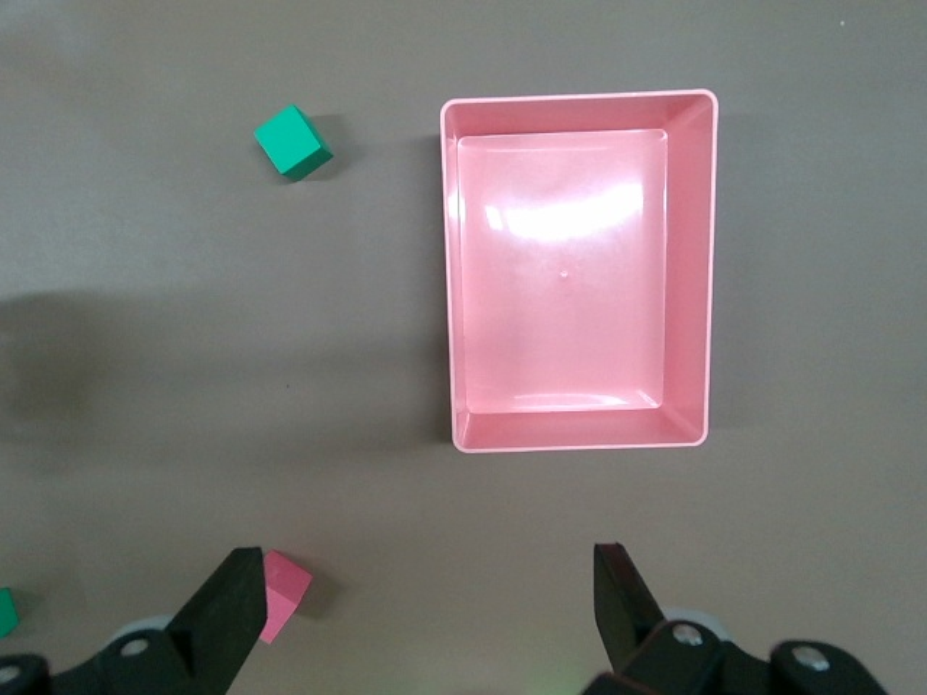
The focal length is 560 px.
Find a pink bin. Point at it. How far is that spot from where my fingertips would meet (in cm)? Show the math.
Where the fingertips would meet: pixel (429, 553), depth: about 16.4 cm
Pink bin: pixel (581, 196), depth: about 58.4 cm
Ahead = object depth - fingertip depth = 58.4 - 16.4 = 42.0 cm
Right of the fingertips: about 13.0 cm
Down from the fingertips: about -22.0 cm
Distance = sqrt(ahead^2 + right^2 + down^2) = sqrt(42.0^2 + 13.0^2 + (-22.0)^2) = 49.2 cm
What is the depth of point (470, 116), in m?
0.519
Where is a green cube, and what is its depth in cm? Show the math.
Position in the image: (291, 141)
Edges: (271, 158), (315, 128)
Span in the image = sqrt((315 - 271)^2 + (158 - 128)^2) = 53 px
Actual span: about 5.3 cm
Distance = focal length * actual span / span in the image = 560 * 5.3 / 53 = 56.0 cm
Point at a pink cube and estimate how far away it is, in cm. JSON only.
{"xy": [287, 579], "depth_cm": 63.4}
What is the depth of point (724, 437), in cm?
62.3
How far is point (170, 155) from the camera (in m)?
0.589
